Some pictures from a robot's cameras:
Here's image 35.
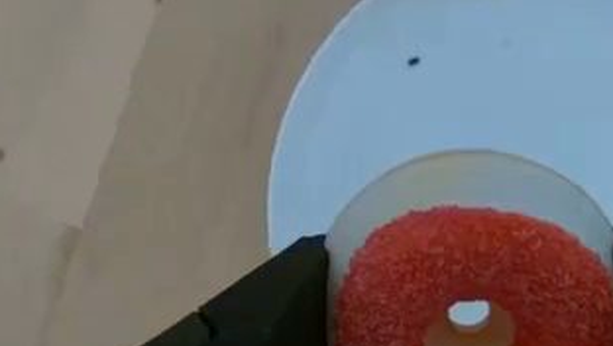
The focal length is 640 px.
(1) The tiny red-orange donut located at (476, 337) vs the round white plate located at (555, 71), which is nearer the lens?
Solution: tiny red-orange donut
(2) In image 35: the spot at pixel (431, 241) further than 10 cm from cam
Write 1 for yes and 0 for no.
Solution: 0
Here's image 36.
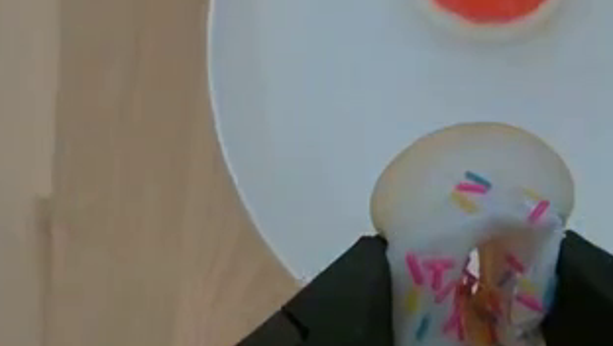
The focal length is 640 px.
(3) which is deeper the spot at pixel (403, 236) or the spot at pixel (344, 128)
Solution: spot at pixel (344, 128)
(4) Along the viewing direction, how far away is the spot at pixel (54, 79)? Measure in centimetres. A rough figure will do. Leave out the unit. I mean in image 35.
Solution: 25
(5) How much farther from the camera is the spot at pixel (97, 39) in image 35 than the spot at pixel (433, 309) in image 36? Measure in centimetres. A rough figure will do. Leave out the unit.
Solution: 15
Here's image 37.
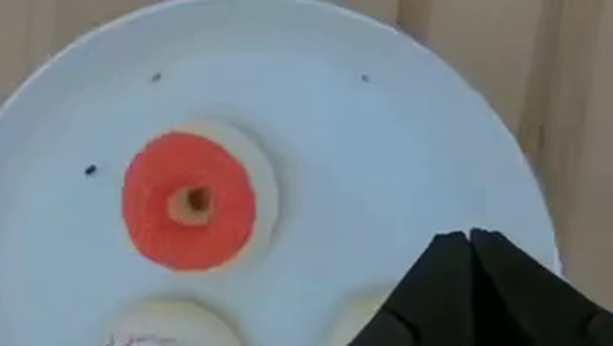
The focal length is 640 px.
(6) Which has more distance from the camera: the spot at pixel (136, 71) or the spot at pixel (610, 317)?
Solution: spot at pixel (136, 71)
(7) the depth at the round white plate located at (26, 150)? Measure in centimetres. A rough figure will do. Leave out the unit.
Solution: 22
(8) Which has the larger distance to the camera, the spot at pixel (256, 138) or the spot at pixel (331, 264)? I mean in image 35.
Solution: spot at pixel (256, 138)
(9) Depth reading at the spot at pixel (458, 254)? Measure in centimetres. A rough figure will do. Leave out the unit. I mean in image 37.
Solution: 9
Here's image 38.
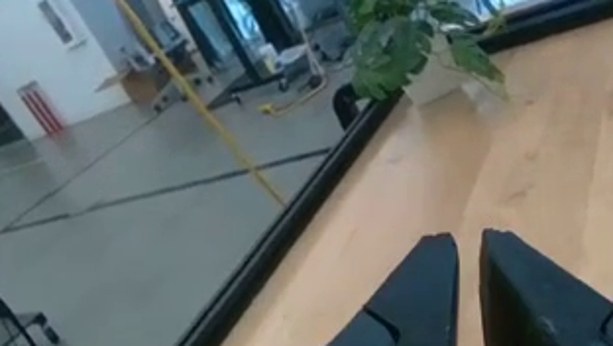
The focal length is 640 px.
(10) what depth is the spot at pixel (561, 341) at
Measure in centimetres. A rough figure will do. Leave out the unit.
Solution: 7
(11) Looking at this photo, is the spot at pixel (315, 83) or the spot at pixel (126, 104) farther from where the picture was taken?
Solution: spot at pixel (126, 104)
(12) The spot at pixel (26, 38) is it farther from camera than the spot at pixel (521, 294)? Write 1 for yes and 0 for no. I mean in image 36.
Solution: 1
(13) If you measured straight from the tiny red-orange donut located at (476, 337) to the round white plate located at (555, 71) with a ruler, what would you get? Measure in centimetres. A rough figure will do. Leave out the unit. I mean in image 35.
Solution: 15
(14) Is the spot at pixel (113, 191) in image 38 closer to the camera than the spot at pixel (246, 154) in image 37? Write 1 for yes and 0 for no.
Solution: 0
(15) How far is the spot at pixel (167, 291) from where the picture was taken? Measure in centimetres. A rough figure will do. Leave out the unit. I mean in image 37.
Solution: 23
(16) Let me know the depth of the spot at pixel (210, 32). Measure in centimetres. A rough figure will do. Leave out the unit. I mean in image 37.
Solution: 21
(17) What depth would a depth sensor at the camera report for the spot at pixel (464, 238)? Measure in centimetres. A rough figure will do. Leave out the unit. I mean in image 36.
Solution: 9
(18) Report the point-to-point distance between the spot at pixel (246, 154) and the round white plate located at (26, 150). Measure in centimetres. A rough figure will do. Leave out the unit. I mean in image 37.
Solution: 7
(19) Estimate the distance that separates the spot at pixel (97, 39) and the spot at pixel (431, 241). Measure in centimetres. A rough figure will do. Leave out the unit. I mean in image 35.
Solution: 19
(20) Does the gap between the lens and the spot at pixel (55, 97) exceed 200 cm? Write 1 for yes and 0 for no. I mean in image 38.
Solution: 1
